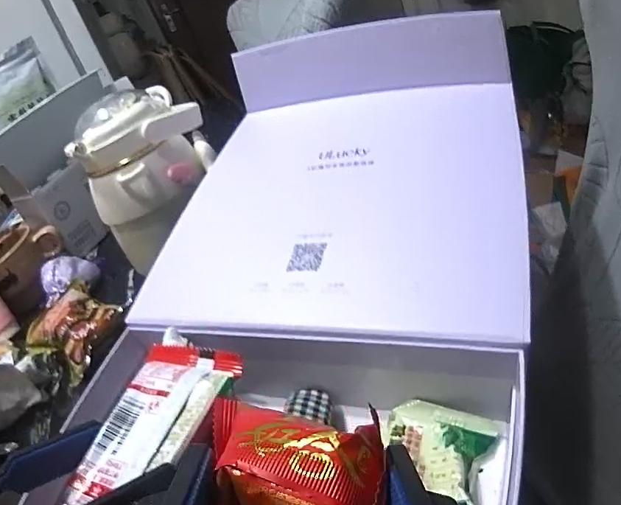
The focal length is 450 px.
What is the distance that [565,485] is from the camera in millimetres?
351

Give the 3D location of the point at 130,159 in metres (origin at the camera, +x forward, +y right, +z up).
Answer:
(0.322, -0.135, 0.075)

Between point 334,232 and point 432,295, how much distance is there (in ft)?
0.23

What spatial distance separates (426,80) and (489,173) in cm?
12.2

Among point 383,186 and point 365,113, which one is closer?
point 383,186

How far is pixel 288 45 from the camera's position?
13.66 inches

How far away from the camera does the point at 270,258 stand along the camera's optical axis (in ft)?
0.81

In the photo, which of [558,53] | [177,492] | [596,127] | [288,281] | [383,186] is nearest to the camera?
[177,492]

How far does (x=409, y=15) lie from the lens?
1.63m

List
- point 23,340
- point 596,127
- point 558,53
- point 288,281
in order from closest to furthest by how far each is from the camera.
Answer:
point 288,281 < point 596,127 < point 23,340 < point 558,53

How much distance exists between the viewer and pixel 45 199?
0.46m

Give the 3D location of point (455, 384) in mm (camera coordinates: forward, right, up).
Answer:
(191, 66, -58)

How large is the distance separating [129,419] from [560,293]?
0.39 m

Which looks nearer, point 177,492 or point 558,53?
point 177,492

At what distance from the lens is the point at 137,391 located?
195 millimetres

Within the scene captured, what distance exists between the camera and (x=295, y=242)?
0.25 meters

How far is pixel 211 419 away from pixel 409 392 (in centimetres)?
9.4

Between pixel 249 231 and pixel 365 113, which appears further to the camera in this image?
pixel 365 113

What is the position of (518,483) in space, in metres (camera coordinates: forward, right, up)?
(0.124, 0.070, -0.073)

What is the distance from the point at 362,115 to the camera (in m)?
0.32

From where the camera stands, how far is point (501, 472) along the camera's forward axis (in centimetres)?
17.6

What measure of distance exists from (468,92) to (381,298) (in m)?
0.19

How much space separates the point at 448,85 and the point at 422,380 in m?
0.23
